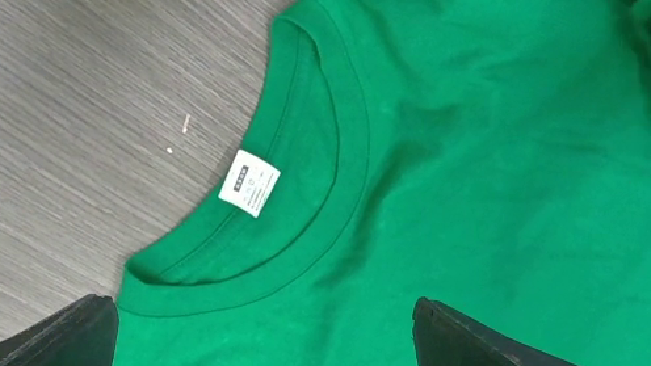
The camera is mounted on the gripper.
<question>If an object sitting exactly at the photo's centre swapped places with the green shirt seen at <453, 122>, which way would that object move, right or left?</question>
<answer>right</answer>
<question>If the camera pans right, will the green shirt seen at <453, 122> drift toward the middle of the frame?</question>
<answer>yes</answer>
